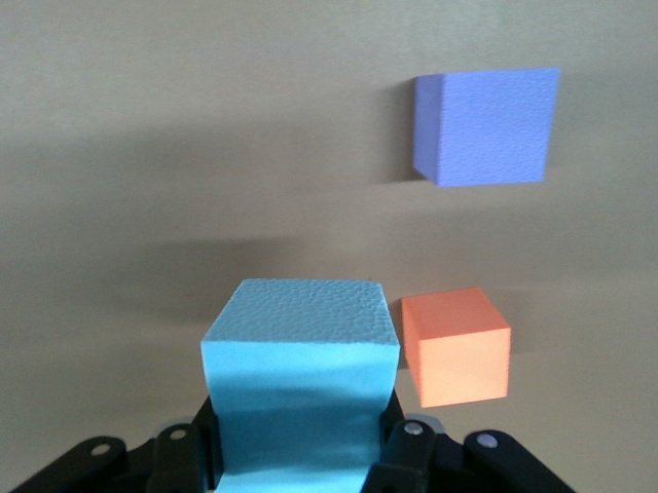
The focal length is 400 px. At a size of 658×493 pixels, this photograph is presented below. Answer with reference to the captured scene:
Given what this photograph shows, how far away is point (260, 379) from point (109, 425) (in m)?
0.311

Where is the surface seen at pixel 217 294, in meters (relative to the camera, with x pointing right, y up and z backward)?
(-0.088, -0.036, -0.306)

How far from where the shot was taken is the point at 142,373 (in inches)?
13.03

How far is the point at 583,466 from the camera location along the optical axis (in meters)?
0.406

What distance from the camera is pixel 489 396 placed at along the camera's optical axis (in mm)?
284

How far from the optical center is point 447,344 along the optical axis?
0.268m

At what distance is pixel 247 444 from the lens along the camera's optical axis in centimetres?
13.0

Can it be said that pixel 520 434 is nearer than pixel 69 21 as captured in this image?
No

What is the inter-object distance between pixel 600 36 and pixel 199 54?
0.252 metres

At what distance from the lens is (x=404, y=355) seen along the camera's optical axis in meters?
0.339

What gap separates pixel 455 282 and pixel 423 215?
0.215 feet

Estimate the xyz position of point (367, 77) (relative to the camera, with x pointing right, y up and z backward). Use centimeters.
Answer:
(2.3, 10.8, -25.2)

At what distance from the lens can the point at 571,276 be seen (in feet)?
1.044

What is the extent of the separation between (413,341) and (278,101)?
19.1 centimetres

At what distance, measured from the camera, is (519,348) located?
343 mm

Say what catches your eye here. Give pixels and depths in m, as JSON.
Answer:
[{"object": "blue block", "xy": [299, 378], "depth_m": 0.123}, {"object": "orange block", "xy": [455, 344], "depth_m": 0.268}]

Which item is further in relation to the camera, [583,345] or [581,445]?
[581,445]

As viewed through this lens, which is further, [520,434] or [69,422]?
[520,434]
